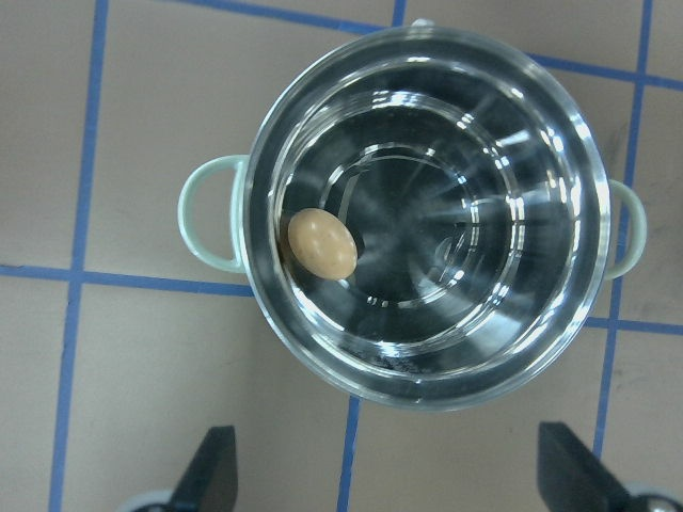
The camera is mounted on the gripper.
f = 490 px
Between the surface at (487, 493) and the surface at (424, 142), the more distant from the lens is the surface at (487, 493).
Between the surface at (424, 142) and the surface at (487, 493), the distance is 13 inches.
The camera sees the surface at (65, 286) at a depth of 16 inches.
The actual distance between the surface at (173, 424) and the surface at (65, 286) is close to 6 inches.
